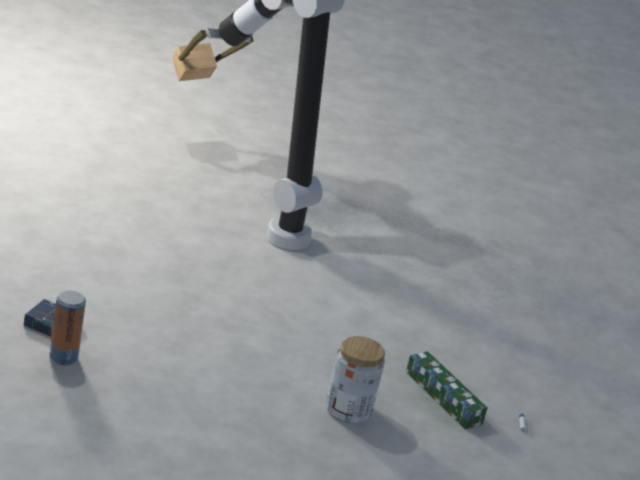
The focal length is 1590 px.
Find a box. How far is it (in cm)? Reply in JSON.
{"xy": [446, 390], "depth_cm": 298.8}
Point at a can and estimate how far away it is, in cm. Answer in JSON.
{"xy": [67, 327], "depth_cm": 285.2}
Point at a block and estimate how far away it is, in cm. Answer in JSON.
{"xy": [195, 63], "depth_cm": 351.4}
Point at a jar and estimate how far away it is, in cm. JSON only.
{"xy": [355, 379], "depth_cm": 285.6}
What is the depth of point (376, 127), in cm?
402.3
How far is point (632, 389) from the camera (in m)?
3.19
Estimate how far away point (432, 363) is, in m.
3.06
